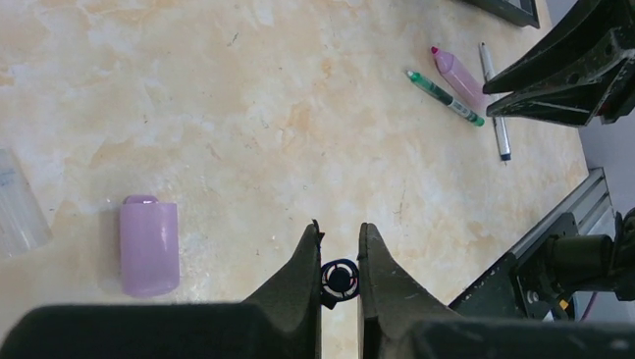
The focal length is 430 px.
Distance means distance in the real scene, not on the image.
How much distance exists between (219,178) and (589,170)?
689 millimetres

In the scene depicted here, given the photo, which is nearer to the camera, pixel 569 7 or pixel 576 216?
pixel 576 216

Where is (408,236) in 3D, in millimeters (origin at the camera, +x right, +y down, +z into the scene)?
(71, 45, 328)

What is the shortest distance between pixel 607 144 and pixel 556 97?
18.35 inches

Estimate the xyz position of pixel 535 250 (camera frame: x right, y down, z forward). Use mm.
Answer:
(242, 79, 454)

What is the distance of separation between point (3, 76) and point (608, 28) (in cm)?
35.2

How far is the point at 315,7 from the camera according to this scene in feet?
0.975

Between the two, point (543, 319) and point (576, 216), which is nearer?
point (543, 319)

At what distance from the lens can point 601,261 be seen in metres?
0.419

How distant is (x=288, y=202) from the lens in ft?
0.848

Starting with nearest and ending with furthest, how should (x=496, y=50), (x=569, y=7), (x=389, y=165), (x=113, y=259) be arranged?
(x=113, y=259)
(x=389, y=165)
(x=496, y=50)
(x=569, y=7)

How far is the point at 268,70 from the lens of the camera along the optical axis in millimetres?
263

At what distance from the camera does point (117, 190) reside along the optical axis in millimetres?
197

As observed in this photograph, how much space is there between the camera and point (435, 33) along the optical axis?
39.9cm

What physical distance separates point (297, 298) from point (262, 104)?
18.7cm

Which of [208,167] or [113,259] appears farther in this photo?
[208,167]

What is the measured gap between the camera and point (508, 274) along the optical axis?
0.422 meters

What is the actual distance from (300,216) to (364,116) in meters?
0.098

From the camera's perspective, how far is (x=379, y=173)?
31.6cm

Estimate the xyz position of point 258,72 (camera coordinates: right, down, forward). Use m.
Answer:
(-0.035, -0.065, 0.258)

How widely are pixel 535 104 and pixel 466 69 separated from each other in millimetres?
96

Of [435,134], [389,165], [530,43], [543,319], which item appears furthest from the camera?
[530,43]

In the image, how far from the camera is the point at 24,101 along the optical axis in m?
0.179
